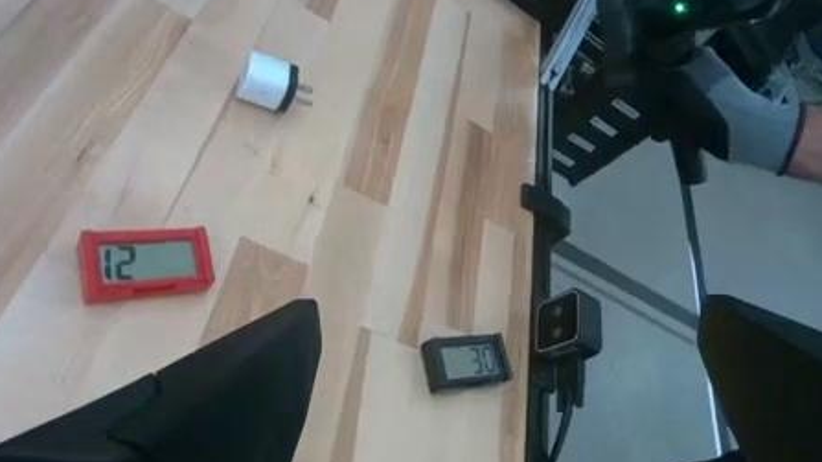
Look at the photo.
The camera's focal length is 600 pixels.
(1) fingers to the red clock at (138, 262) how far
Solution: 279 millimeters
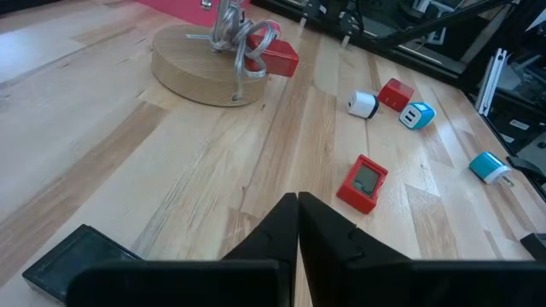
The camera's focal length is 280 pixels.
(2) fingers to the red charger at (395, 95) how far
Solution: 407 millimeters
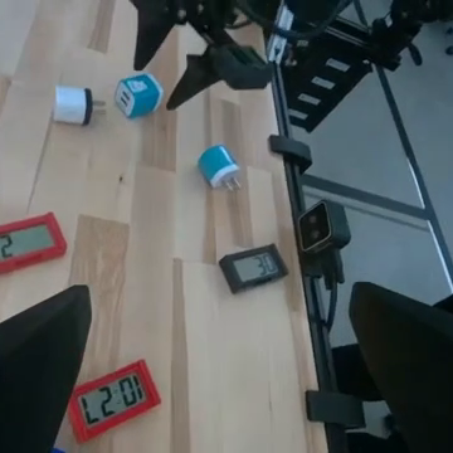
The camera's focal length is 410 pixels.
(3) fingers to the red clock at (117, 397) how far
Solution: 221 millimeters
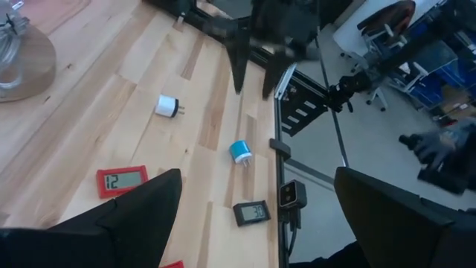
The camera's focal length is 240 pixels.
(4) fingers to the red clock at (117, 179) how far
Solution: 283 millimeters
